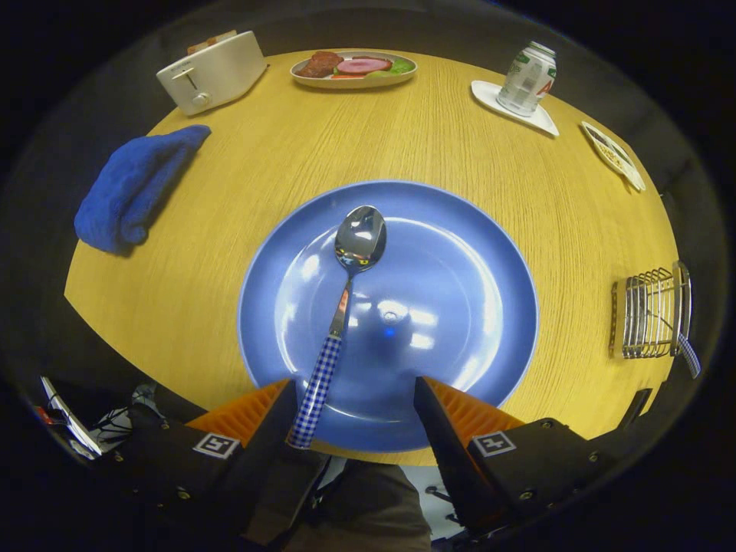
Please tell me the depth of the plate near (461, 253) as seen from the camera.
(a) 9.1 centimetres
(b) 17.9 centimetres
b
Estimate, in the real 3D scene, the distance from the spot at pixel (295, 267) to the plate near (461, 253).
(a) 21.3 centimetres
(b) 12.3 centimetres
b
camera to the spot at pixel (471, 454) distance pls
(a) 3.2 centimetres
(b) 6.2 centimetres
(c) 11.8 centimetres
b
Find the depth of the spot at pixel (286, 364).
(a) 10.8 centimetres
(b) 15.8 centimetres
b
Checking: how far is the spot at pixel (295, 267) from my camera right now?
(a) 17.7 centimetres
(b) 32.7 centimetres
a
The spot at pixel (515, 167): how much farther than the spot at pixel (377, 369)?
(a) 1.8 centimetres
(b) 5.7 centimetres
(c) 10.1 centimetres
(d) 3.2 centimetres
b
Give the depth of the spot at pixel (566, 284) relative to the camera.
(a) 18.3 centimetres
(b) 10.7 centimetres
a
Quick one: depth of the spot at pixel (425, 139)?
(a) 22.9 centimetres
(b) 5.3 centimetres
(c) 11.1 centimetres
a
